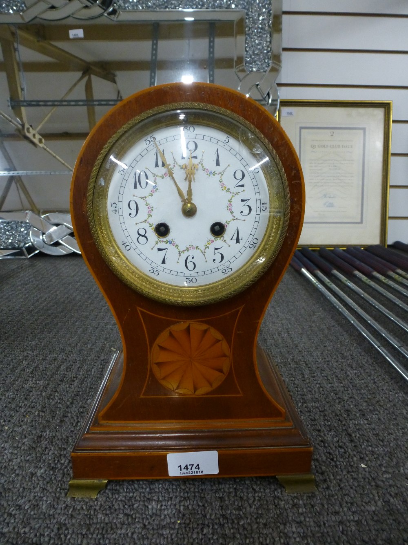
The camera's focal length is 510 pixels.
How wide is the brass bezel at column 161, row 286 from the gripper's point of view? Just about 150 millimeters.
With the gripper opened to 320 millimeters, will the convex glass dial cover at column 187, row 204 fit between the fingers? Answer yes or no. Yes
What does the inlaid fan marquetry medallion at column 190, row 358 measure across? I'd say 63 millimeters.
